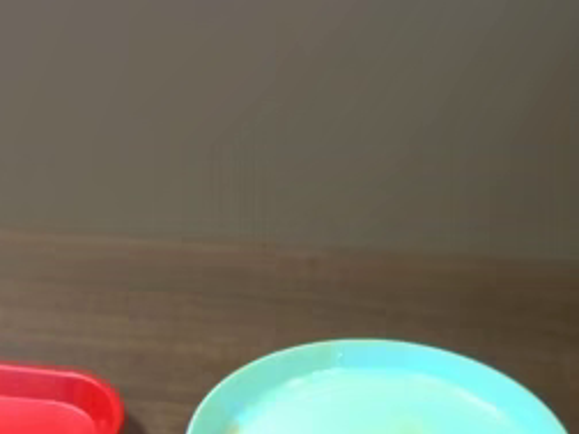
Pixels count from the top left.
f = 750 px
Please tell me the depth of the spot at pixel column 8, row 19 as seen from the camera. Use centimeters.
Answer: It's about 57.2 centimeters away.
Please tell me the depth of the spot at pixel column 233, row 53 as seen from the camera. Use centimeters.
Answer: It's about 57.0 centimeters away.
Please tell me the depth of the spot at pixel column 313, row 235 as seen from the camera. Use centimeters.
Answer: It's about 62.2 centimeters away.
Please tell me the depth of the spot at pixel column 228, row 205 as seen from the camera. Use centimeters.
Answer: It's about 61.8 centimeters away.
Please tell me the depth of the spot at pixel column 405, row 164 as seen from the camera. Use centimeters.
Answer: It's about 59.3 centimeters away.
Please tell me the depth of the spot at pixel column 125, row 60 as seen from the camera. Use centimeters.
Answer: It's about 57.8 centimeters away.
